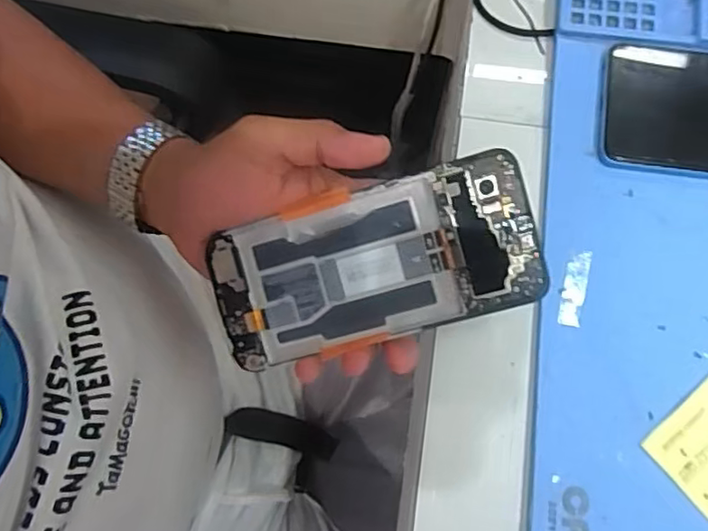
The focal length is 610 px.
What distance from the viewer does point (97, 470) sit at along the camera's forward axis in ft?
1.09

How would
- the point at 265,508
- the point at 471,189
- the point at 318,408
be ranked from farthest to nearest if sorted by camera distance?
the point at 318,408
the point at 265,508
the point at 471,189

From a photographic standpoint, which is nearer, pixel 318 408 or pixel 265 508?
pixel 265 508

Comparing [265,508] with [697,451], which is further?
[265,508]

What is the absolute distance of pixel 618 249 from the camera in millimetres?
339

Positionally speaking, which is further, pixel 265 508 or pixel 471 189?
pixel 265 508

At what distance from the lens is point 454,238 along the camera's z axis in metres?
0.30

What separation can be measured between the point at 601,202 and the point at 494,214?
0.301 ft

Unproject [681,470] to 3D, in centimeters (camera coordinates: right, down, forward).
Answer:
(16.9, 10.6, 30.9)

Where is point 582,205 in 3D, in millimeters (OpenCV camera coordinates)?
(131, -34, 345)

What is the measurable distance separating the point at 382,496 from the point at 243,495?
25.03 inches

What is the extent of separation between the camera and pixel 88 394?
0.33 m

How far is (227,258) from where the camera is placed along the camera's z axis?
1.067ft

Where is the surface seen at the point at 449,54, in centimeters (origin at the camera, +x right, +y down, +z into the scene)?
(7.9, -17.5, 50.1)

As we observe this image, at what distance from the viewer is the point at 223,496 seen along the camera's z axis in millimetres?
454

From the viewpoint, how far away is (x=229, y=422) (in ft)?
1.51

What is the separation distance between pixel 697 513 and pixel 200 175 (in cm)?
30.4

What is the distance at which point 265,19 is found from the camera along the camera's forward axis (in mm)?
495

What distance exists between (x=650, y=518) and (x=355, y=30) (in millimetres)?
396

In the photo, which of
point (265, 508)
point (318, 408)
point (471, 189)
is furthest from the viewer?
point (318, 408)

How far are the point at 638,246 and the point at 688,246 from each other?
2.8cm

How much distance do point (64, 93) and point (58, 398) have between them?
0.593 feet

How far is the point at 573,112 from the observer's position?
13.80 inches
